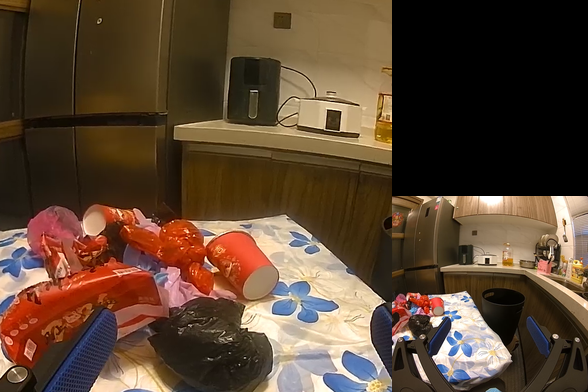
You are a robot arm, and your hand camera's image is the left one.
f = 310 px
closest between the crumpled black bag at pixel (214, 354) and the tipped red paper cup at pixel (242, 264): the crumpled black bag
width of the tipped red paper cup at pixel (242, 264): 6 centimetres
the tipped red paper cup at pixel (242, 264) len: 10 centimetres
